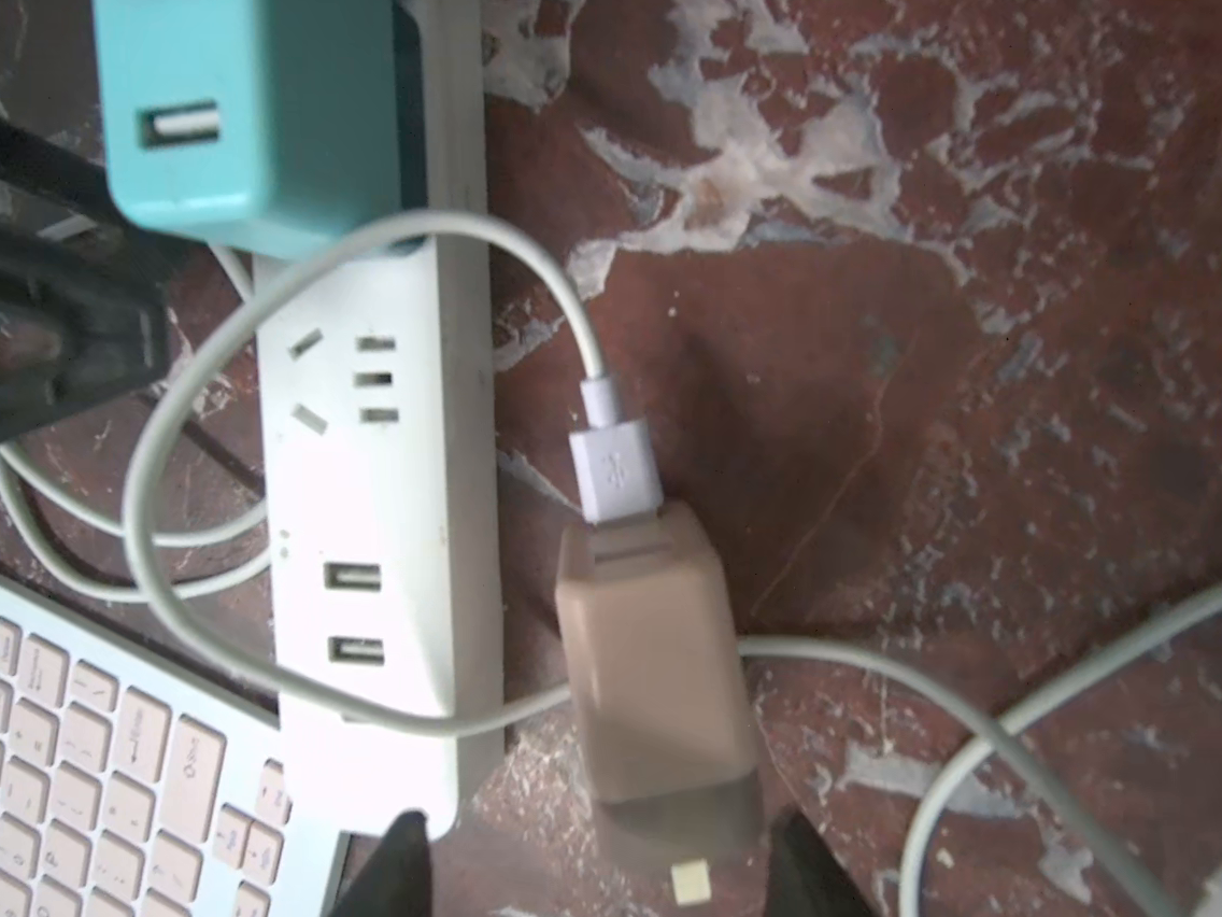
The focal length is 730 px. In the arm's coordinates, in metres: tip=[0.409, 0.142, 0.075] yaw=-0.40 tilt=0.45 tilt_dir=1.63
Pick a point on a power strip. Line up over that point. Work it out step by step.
Power strip: pixel (379, 428)
Going straight down, the gripper lands at: (614, 799)
Offset right in the picture: about -0.052 m
Offset up in the picture: about 0.048 m
Picture right, in the arm's axes = (cos(yaw), sin(yaw)) = (cos(-0.40), sin(-0.40)) = (0.921, -0.389)
Picture up, in the arm's axes = (-sin(yaw), cos(yaw)) = (0.389, 0.921)
Move = offset right * picture right + offset up * picture up = -0.052 * (0.921, -0.389) + 0.048 * (0.389, 0.921) = (-0.029, 0.064) m
New position = tip + move = (0.409, 0.142) + (-0.029, 0.064) = (0.380, 0.206) m
Distance to move = sqrt((-0.029)^2 + 0.064^2) = 0.070 m
Already lined up (within 0.02 m)? 0.070 >= 0.02, so no
